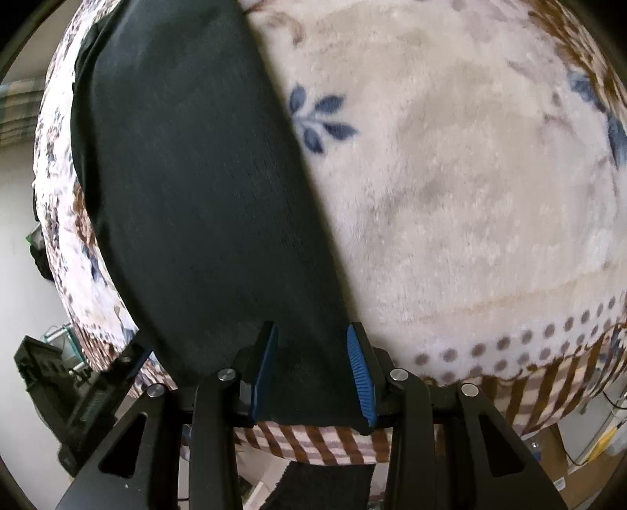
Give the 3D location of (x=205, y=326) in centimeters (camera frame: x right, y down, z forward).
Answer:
(-11.8, 6.6, 24.0)

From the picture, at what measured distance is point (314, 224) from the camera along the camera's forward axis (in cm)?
17.1

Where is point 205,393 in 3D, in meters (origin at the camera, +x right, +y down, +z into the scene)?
(-0.036, 0.042, 0.067)

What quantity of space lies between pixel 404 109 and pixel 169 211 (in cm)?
22.4

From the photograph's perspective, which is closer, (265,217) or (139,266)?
(265,217)

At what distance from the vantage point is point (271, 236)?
0.598 feet

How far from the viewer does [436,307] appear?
0.161 metres

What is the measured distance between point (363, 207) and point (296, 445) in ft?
1.020

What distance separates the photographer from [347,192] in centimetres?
15.7

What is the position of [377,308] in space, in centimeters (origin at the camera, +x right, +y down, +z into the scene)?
(4.9, 3.3, 17.9)

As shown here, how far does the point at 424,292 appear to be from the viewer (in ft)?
0.530

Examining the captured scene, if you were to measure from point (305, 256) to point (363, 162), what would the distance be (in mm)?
79

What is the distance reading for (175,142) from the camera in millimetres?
183

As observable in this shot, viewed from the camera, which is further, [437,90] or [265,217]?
[265,217]

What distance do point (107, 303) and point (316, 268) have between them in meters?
0.436

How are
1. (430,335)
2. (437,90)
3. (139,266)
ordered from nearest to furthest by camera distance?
(437,90) < (430,335) < (139,266)

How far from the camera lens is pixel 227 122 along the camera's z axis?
163mm

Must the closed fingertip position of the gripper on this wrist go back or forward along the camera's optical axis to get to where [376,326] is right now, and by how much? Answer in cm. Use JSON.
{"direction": "forward", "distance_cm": 5.5}

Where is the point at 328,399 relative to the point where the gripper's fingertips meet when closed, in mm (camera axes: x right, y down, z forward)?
(15, 98, 89)

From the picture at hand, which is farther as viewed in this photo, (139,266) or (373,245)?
(139,266)

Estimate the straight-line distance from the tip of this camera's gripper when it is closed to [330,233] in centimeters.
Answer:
7.4

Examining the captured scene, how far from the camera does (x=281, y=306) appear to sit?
19.9 cm

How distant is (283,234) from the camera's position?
0.179 m

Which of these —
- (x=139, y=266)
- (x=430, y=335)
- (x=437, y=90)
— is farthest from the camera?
(x=139, y=266)

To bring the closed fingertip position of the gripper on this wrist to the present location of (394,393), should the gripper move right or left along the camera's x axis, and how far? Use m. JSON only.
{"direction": "right", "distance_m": 0.027}

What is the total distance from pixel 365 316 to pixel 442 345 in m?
0.070

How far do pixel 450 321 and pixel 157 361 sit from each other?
0.428 m
